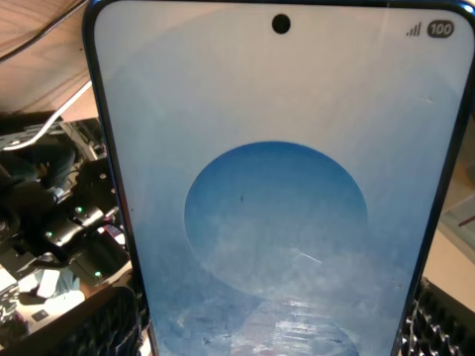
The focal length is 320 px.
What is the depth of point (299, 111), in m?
0.075
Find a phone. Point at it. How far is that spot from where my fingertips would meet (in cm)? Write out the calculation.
Where the fingertips would meet: pixel (275, 292), depth: about 9.5 cm
Phone: pixel (283, 107), depth: about 7.4 cm
Forward = object depth - fingertip depth = 7.4 - 9.5 = -2.1 cm
Right of the fingertips: about 0.2 cm
Down from the fingertips: about -5.0 cm
Total distance = sqrt(forward^2 + right^2 + down^2) = sqrt((-2.1)^2 + 0.2^2 + (-5.0)^2) = 5.4 cm
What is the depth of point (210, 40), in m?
0.070
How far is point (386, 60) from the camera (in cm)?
6.9
